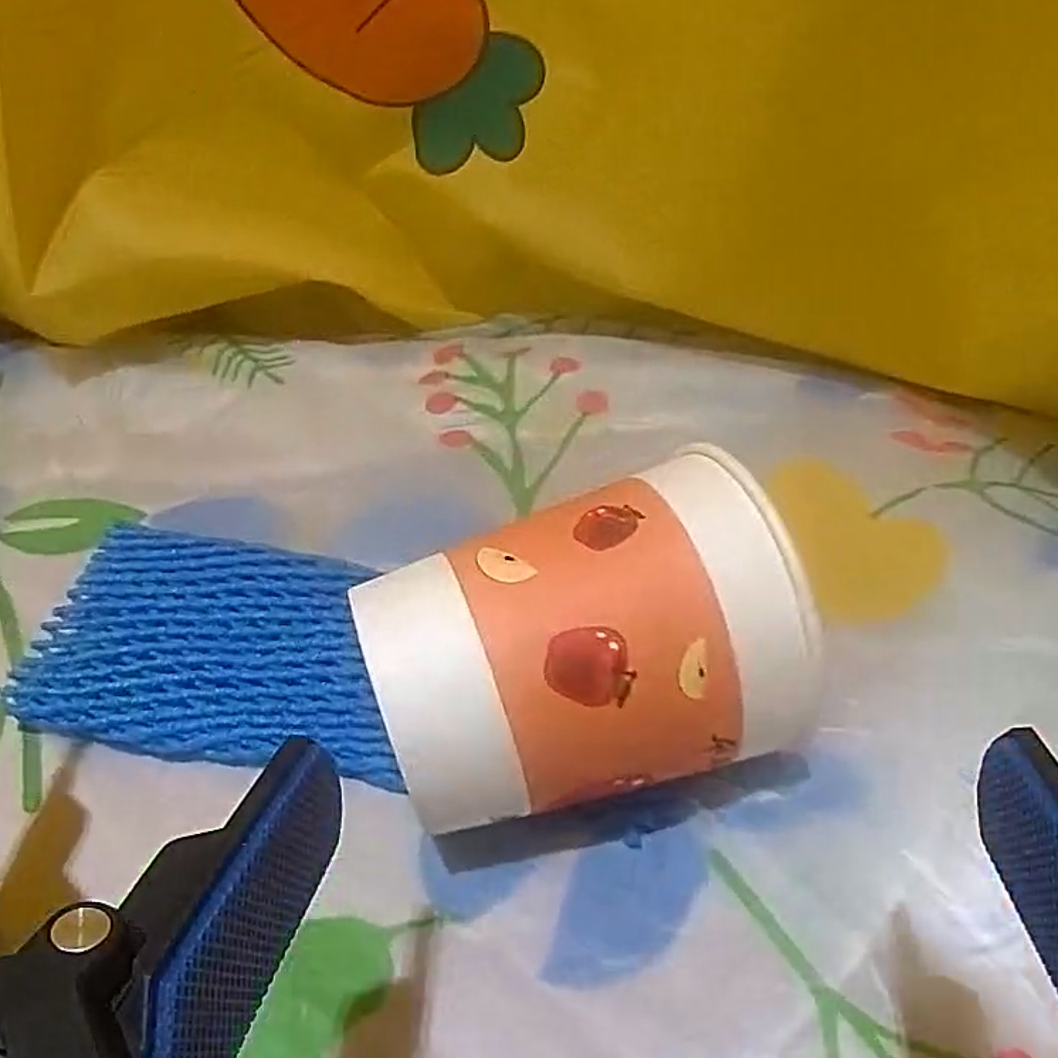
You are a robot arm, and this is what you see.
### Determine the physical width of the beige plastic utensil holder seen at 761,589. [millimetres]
Can't see any beige plastic utensil holder.

